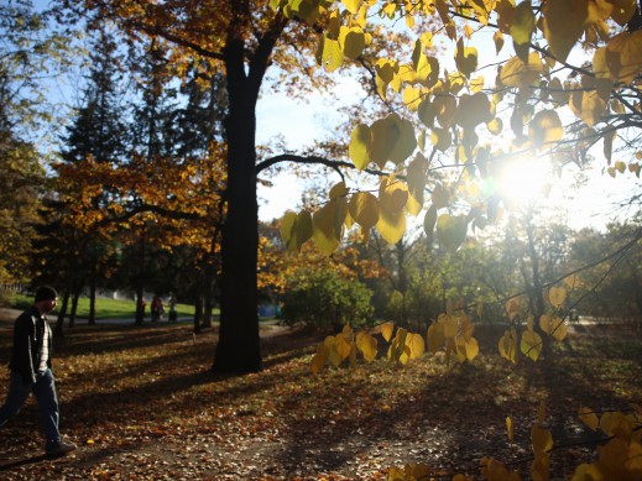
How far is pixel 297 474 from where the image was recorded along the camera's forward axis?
5.31 m

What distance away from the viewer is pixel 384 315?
22356 millimetres

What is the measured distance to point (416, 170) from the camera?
1.16 metres

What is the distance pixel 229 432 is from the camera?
6.88 metres

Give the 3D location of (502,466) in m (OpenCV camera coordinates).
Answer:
(0.45, 0.56, 1.20)

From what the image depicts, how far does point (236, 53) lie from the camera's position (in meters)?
12.3

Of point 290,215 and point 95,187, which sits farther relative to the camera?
point 95,187

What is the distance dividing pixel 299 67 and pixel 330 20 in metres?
13.3

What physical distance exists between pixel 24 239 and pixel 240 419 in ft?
55.5

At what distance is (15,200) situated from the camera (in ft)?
59.4

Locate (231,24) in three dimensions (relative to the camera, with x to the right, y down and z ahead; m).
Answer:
(-1.95, -4.75, 10.76)

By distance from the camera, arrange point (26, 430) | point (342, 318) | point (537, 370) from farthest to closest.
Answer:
point (342, 318)
point (537, 370)
point (26, 430)

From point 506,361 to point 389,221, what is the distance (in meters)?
12.4

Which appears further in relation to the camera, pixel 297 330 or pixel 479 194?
pixel 297 330

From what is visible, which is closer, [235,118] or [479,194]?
[479,194]

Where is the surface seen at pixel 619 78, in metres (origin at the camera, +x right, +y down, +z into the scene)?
(0.62, -0.34, 1.02)

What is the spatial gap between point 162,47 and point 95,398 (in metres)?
9.58

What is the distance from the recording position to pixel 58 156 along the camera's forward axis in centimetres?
1552

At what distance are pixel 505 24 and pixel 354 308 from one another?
65.3 ft

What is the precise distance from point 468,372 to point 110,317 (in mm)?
35701

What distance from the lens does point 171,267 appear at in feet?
99.8

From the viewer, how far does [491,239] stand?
1652 centimetres

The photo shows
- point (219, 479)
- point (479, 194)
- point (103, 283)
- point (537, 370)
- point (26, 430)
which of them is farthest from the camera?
point (103, 283)
